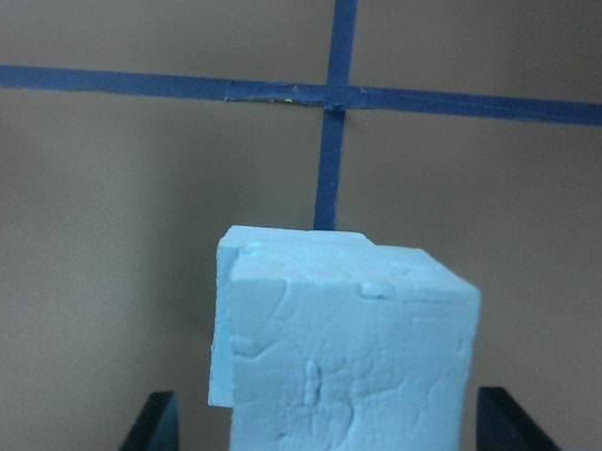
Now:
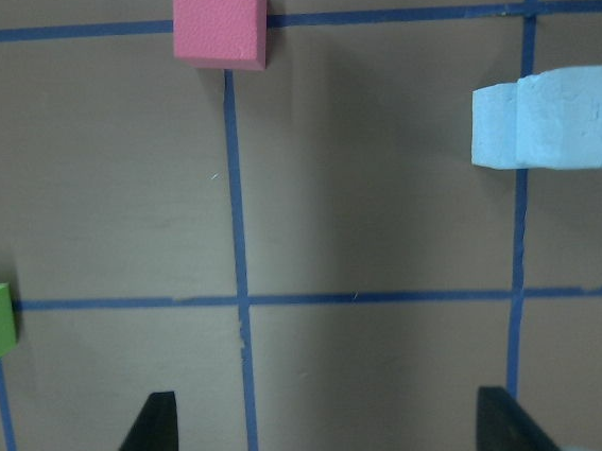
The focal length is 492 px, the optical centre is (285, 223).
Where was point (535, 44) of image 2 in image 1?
[342, 155]
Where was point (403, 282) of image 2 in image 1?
out of view
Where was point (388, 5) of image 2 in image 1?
[94, 65]
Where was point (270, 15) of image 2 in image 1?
out of view
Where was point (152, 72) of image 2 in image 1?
out of view
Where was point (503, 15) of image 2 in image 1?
[289, 102]
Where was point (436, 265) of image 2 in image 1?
out of view
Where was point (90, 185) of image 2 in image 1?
out of view
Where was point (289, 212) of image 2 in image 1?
out of view
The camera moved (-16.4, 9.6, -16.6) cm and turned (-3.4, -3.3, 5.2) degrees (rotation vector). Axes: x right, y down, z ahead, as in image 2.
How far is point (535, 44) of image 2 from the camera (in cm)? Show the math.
Same point in image 1: (342, 155)
Lens distortion: small
Without the rotation = (342, 155) rotated by (3.4, 3.3, -5.2) degrees = (364, 118)
Parallax in x = 364 − 535 = -171 px
Pixels from centre = 364 − 285 = 79 px
Depth = (focal length × move right − pixels from centre × move ahead) / parallax = (492 × (-16.4) − 79 × (-16.6)) / (-171) = (-8068.8 − (-1311.4)) / (-171) = -6757.4 / (-171) = 39.5 cm
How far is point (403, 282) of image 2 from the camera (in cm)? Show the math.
Same point in image 1: out of view, so can't triangulate
Estimated depth ≈ 43.3 cm
